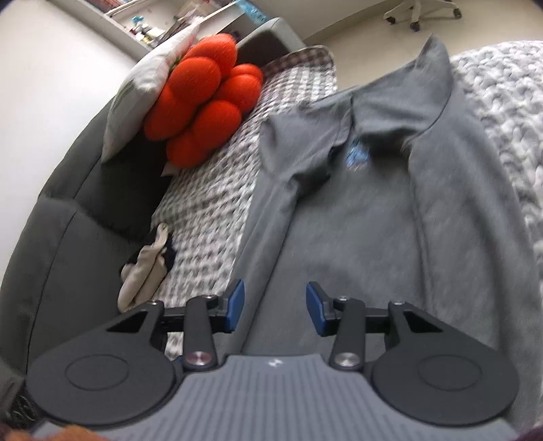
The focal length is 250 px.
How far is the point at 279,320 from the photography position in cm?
21.8

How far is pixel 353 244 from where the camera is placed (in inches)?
8.26

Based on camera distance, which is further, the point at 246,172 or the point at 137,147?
the point at 137,147

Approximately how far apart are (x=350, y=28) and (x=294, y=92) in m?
1.666

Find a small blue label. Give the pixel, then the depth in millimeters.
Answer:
[356, 155], 261 millimeters

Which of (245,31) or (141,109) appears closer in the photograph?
(141,109)

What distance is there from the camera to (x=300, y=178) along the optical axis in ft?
0.899

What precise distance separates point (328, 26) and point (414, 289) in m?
2.257

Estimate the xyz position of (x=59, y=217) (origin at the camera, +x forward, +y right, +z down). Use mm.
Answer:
(566, -650, -22)

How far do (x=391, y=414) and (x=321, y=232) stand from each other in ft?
0.681

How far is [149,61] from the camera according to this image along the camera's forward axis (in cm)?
47.8

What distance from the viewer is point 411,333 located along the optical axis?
62 mm

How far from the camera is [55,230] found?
54.4cm

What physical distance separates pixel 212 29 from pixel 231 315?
1519 millimetres

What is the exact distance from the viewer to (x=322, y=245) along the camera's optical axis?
231mm

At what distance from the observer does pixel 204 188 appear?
550 mm

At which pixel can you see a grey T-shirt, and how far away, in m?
(356,237), 0.211 m

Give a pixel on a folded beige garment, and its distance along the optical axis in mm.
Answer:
(146, 272), 465 mm

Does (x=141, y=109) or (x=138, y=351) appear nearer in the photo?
(x=138, y=351)

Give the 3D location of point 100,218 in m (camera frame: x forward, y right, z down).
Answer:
(0.651, -0.534, -0.021)
